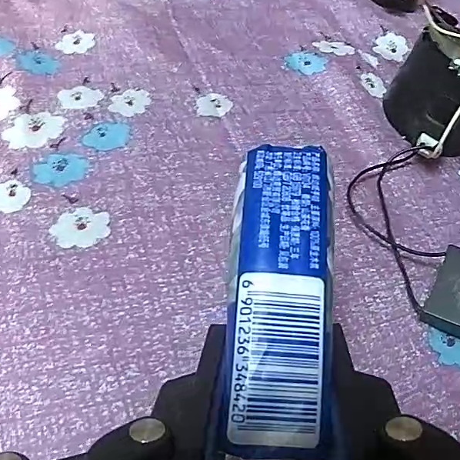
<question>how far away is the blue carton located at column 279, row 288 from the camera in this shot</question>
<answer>9.7cm.</answer>
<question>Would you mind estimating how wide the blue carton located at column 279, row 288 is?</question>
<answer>2.1cm.</answer>
